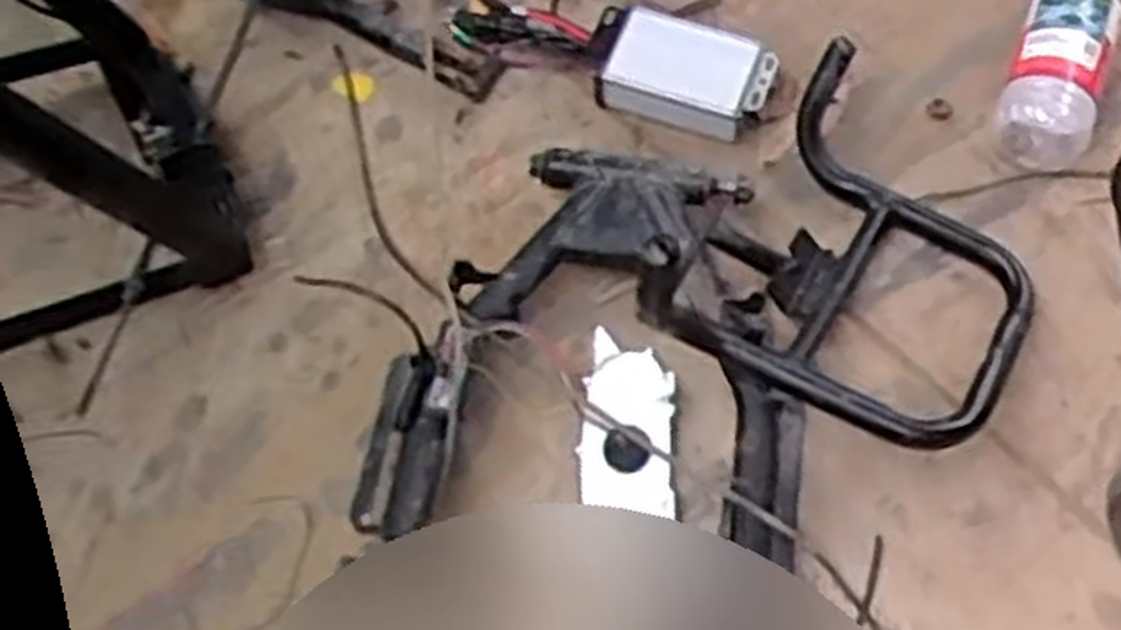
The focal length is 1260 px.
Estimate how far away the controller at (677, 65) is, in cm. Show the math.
Edges: (608, 51), (769, 99)
Real size ≈ 11.9 cm
Size in the image = √((769 - 608)² + (99 - 51)²) = 168 px
Depth = focal length × real size / size in the image = 1260 × 11.9 / 168 = 89.2 cm
